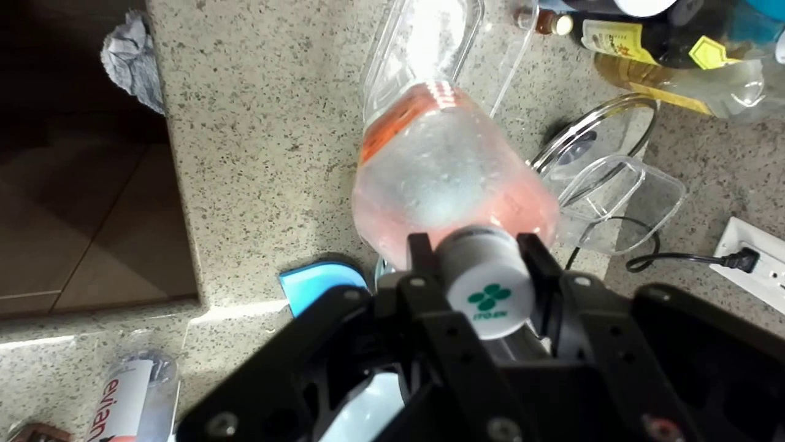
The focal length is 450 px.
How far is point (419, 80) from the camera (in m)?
0.500
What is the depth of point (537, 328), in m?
0.154
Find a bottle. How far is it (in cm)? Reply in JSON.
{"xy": [445, 180], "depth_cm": 18.1}
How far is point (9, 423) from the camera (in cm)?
54.7
